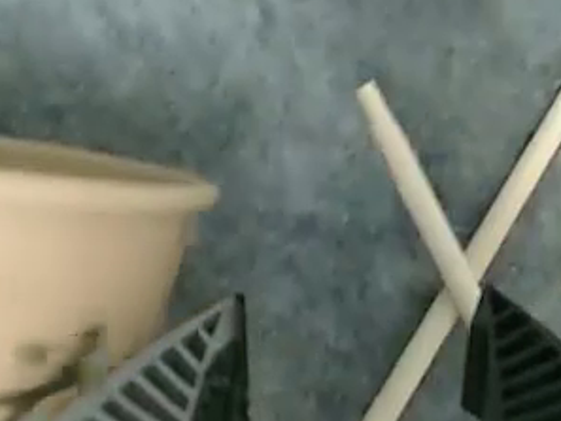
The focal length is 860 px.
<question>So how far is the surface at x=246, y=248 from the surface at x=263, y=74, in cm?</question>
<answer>around 3.4 cm</answer>
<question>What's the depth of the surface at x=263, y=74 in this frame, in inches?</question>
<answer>around 6.7 in</answer>
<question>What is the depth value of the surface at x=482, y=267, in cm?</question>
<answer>around 17.1 cm</answer>
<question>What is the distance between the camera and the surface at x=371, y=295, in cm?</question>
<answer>around 17.0 cm</answer>
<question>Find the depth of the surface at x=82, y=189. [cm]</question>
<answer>around 11.2 cm</answer>
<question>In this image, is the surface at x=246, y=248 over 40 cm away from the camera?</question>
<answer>no</answer>
